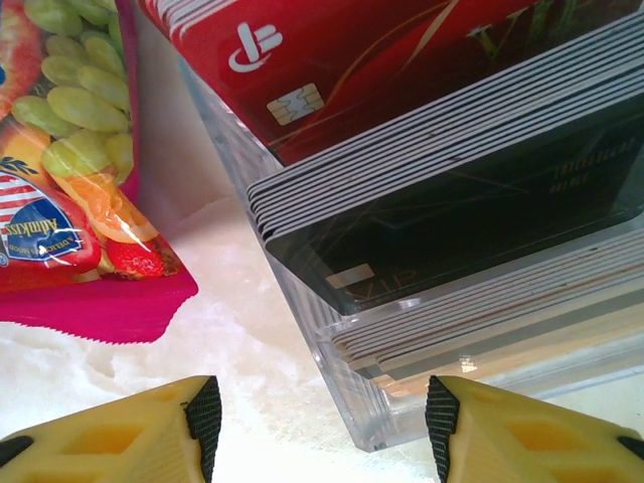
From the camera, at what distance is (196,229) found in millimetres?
151

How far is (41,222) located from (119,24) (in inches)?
2.61

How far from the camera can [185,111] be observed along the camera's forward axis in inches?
5.85

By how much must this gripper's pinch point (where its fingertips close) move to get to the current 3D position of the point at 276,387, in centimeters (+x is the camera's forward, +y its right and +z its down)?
(5.7, -1.8, 1.9)

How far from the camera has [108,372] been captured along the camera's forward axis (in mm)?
164

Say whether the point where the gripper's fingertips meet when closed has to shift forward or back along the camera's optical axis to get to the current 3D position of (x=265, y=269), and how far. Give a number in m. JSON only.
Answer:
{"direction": "forward", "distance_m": 0.054}

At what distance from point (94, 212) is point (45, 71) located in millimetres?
39

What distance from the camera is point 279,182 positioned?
68 mm

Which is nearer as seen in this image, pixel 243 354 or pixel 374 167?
pixel 374 167

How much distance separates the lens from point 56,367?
16.9 cm

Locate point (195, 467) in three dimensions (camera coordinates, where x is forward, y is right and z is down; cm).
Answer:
(8.0, -2.6, 4.5)

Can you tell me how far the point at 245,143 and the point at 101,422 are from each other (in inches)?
3.98

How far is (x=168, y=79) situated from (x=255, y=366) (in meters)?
0.11

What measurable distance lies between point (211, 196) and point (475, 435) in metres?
0.12

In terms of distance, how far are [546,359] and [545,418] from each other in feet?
0.23

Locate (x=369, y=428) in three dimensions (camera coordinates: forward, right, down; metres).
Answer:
(0.145, 0.018, 0.067)

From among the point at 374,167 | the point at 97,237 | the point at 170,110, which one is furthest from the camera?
the point at 170,110

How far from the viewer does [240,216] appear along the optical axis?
0.15 metres

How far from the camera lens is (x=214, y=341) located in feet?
0.51

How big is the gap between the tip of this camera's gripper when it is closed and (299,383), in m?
0.06

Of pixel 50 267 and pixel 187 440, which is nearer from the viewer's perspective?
pixel 187 440

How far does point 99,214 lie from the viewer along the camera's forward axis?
11.4 centimetres

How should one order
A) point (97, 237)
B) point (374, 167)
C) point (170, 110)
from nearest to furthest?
point (374, 167)
point (97, 237)
point (170, 110)

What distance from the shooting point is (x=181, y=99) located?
14.8 centimetres

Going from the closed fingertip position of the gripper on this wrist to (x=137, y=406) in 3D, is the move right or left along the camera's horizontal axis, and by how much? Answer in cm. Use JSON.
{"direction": "left", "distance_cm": 3.6}

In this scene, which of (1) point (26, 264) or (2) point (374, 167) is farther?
(1) point (26, 264)

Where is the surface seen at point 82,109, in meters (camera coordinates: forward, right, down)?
(0.110, -0.067, -0.038)
